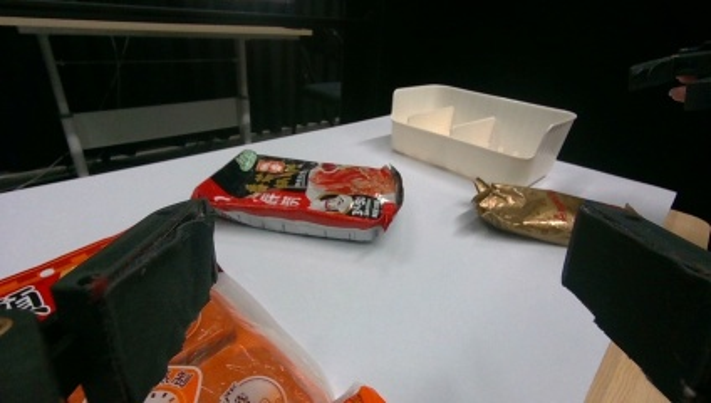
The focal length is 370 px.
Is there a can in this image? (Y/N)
N.
